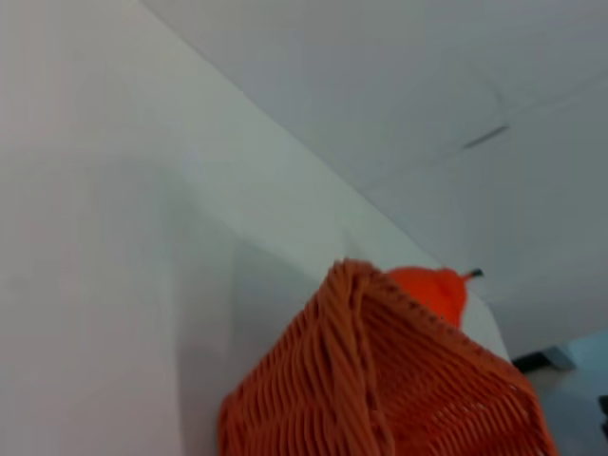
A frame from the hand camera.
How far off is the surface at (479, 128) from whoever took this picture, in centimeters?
51.7 cm

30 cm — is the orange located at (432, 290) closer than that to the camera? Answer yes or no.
no

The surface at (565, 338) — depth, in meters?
1.060 m

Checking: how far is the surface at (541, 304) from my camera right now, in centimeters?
89.7 cm

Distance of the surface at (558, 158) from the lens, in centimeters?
55.3 cm

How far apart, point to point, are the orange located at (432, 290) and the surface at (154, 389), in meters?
0.260 m

